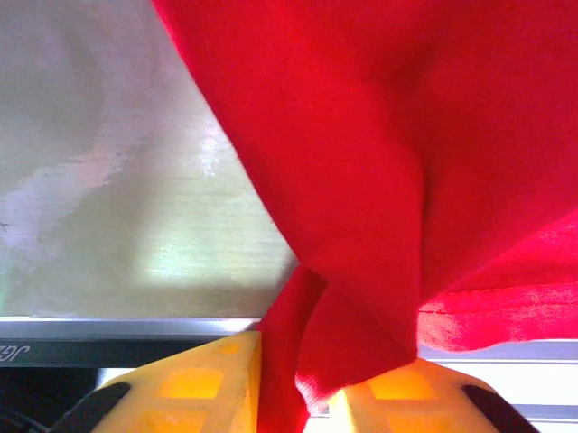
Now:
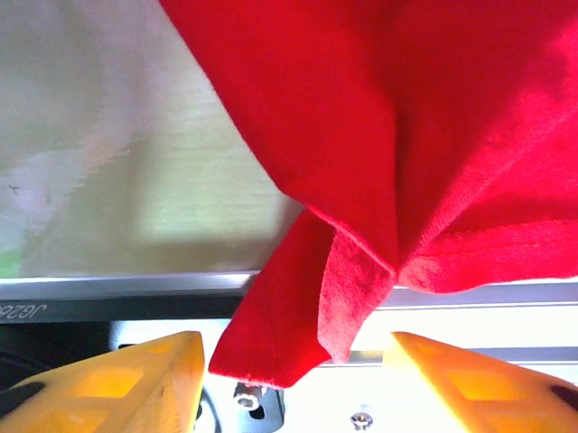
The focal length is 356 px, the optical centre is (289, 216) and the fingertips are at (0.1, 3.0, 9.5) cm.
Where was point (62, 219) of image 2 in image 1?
[52, 258]
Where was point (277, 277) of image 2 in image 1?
[276, 326]
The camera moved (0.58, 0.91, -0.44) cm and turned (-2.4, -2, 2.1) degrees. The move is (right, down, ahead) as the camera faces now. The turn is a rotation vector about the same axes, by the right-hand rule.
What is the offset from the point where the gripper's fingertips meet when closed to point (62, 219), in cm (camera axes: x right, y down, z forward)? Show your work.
Match in image 1: (52, 258)
Lens distortion: small
Corrected for the turn = (52, 258) rotated by (2.4, 2, -2.1) degrees = (72, 250)
Shift in y = 250 − 219 = 31 px
Pixels from centre = 250 − 216 = 34 px
Depth = (focal length × move down − pixels from centre × move ahead) / shift = (356 × 0.91 − 34 × (-0.44)) / 31 = (323.96 − (-14.96)) / 31 = 338.92 / 31 = 10.9 cm
Right of the camera = (x − centre x) × depth / focal length = (62 − 289) × 10.9 / 356 = -7.0 cm
Down from the camera = (y − centre y) × depth / focal length = (219 − 216) × 10.9 / 356 = 0.1 cm
Offset = (right, down, depth) − fingertips = (-7.0, 0.1, 10.9) − (0.1, 3.0, 9.5) = (-7.1, -2.9, 1.4) cm
Would the fingertips close on that exact spot? no
